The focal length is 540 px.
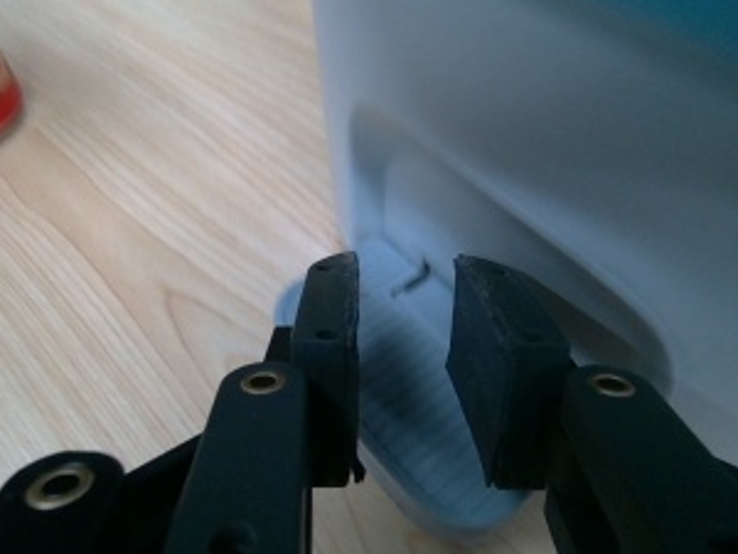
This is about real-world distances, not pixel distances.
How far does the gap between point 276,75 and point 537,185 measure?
0.18m

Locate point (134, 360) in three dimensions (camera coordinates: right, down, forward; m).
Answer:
(-0.065, 0.023, 0.147)

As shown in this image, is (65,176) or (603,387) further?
(65,176)

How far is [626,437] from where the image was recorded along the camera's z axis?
0.06m

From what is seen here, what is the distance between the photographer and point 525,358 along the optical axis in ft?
0.24

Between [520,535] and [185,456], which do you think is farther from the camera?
[520,535]

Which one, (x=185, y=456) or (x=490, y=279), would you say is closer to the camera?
(x=185, y=456)

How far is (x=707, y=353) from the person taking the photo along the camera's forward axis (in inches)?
2.86

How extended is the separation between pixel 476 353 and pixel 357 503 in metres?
0.06

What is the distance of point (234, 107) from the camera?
8.52 inches

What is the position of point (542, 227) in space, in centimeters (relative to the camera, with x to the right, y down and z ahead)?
(2.6, -0.7, 7.9)

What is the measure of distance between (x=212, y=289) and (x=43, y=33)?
18.2 centimetres

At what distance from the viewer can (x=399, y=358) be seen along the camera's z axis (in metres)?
0.10

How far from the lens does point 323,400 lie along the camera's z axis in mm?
75

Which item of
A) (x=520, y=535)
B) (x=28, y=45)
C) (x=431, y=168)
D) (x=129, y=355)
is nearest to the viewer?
(x=431, y=168)

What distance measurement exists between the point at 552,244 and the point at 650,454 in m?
0.03

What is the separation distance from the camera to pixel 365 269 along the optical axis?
0.11 metres

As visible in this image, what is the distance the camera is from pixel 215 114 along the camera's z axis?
21.4 centimetres

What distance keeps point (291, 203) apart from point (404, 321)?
0.313 feet

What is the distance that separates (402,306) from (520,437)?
0.04m

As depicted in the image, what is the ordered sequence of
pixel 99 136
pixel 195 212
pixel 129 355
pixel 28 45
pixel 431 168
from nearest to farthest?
1. pixel 431 168
2. pixel 129 355
3. pixel 195 212
4. pixel 99 136
5. pixel 28 45

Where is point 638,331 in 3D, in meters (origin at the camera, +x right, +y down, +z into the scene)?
(0.039, 0.008, 0.078)

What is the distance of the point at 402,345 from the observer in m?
0.10
